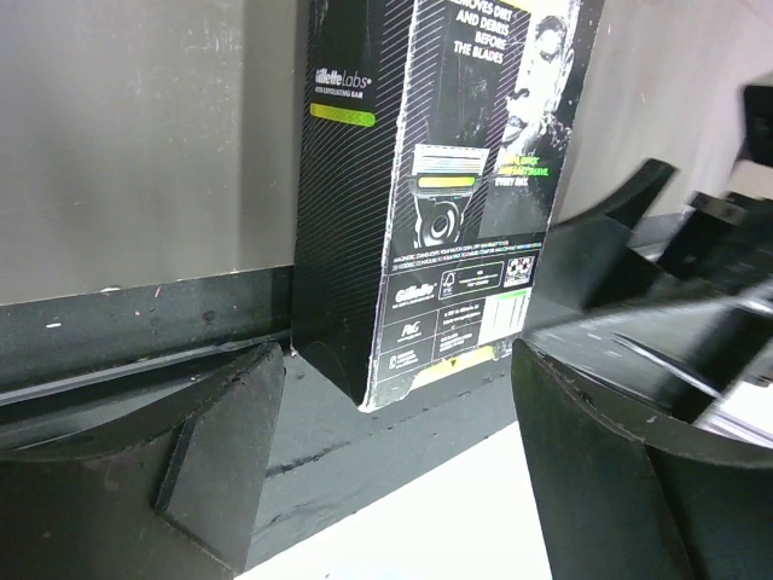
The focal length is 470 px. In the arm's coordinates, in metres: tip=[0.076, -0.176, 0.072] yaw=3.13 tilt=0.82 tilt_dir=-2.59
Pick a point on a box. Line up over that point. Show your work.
Box: at (439, 115)
Spot straight below the gripper: (365, 332)
Error right in the image: about 0.026 m
Error up in the image: about 0.067 m
Image right, in the arm's axes = (cos(yaw), sin(yaw)) = (cos(3.13), sin(3.13)) = (-1.000, 0.012)
Image up, in the arm's axes = (-sin(yaw), cos(yaw)) = (-0.012, -1.000)
Move = error right * image right + error up * image up = 0.026 * (-1.000, 0.012) + 0.067 * (-0.012, -1.000) = (-0.027, -0.067) m
Goal = tip + move = (0.076, -0.176) + (-0.027, -0.067) = (0.049, -0.243) m
Distance to move = sqrt((-0.027)^2 + (-0.067)^2) = 0.072 m
Lined up before the move (within 0.02 m)? 0.072 >= 0.02, so no
